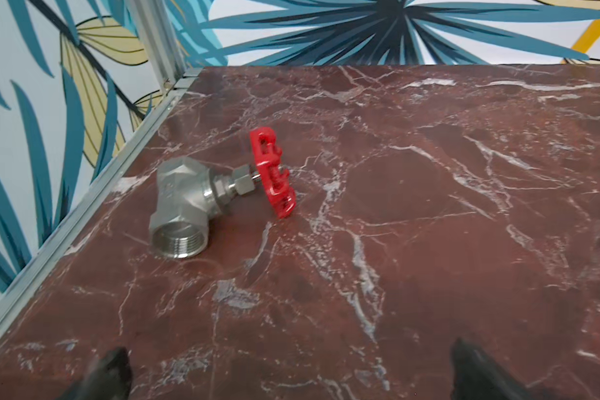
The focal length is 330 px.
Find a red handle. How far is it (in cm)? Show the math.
Pixel: (265, 148)
Edge pixels: (259, 127), (287, 216)
Span in the image = √((287 − 259)² + (216 − 127)²) = 93 px
Actual span ≈ 6.2 cm
Depth = focal length × actual span ÷ span in the image = 330 × 6.2 ÷ 93 = 22.0 cm
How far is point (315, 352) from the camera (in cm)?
18.2
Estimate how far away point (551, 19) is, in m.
0.360
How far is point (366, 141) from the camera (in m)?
0.302
